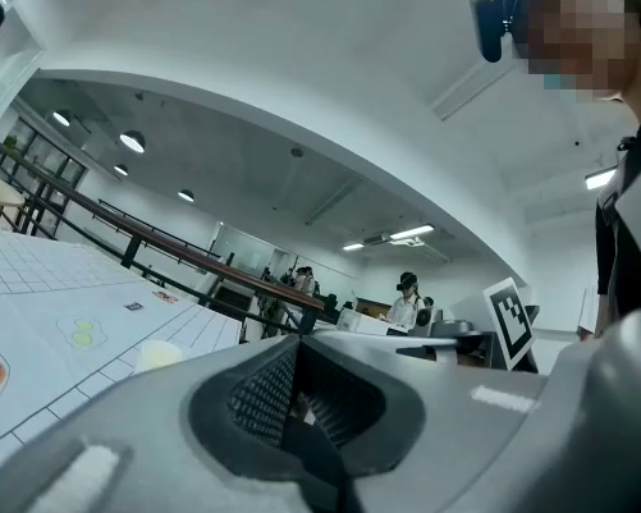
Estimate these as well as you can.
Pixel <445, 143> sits 1.87 m from the camera.
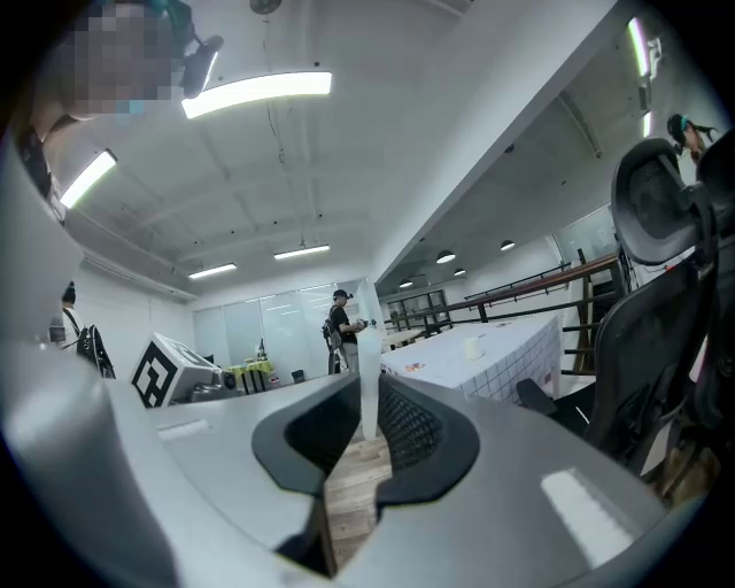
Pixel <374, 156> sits 2.63 m from the camera.
